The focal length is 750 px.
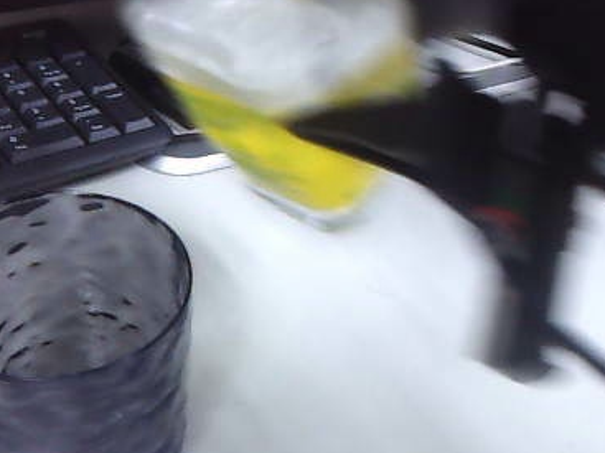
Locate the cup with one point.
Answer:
[55,368]

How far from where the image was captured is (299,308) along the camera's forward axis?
0.351 meters

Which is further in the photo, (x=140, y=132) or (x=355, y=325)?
(x=140, y=132)

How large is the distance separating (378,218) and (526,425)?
0.462ft

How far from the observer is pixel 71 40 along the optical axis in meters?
0.452

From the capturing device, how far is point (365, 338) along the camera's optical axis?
0.342m

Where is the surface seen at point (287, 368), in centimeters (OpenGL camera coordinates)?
(-0.7, -6.2, -32.4)

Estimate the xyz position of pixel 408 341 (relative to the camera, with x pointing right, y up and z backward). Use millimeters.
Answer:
(49, -54, -343)

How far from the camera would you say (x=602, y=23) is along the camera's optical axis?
14.3 centimetres

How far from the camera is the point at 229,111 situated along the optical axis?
216 mm

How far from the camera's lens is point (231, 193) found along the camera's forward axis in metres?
0.408

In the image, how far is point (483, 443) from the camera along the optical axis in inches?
12.05

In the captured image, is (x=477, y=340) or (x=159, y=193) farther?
(x=159, y=193)

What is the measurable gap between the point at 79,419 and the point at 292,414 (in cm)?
11.7

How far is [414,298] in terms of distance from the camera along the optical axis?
1.198ft

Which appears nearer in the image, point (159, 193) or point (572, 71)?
point (572, 71)

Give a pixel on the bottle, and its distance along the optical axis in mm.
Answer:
(271,68), 196 mm

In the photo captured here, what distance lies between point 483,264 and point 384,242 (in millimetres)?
54

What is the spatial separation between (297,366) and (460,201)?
0.173 metres
